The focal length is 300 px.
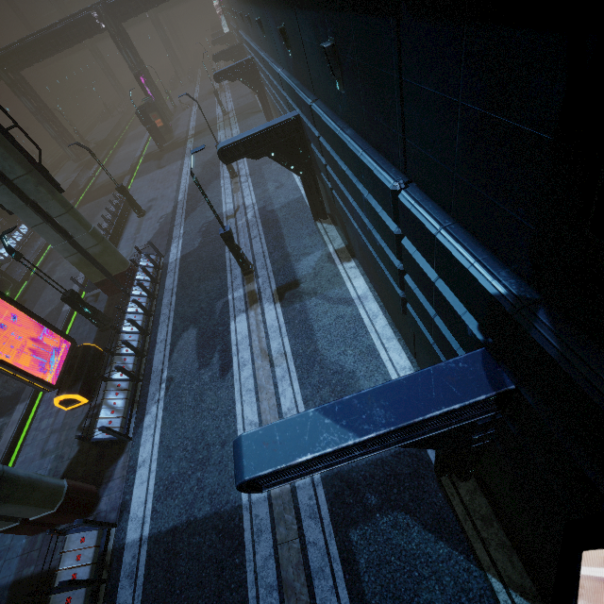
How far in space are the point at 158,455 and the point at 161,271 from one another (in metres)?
10.3

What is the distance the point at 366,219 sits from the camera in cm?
779

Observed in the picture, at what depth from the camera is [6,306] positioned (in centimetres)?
1085

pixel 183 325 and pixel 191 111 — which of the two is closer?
pixel 183 325

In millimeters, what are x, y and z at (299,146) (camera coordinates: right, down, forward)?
(-99, -6494, 12633)

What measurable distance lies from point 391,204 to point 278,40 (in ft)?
34.4

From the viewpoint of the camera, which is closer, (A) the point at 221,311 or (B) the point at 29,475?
(B) the point at 29,475

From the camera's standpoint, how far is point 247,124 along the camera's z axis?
29734 mm

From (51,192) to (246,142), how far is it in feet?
27.7

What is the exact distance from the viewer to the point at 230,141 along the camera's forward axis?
12.1 meters

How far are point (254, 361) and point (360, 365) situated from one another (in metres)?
3.84

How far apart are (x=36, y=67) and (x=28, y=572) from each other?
8597 cm

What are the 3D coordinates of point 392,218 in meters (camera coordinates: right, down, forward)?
(1.67, -1.55, 5.60)

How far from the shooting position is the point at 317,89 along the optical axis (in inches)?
330

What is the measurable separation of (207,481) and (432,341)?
7.44 meters

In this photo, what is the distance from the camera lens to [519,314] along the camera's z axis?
9.84 feet

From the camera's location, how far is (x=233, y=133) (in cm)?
2923

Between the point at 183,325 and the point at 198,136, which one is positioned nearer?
the point at 183,325

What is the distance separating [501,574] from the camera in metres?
5.91

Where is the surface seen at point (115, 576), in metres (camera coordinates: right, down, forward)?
(-4.87, 7.16, 7.89)

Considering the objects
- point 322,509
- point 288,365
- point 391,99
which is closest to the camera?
point 391,99

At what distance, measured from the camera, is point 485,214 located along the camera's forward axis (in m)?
3.22

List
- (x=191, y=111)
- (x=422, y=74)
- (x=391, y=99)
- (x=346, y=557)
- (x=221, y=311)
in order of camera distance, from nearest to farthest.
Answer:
(x=422, y=74) < (x=391, y=99) < (x=346, y=557) < (x=221, y=311) < (x=191, y=111)
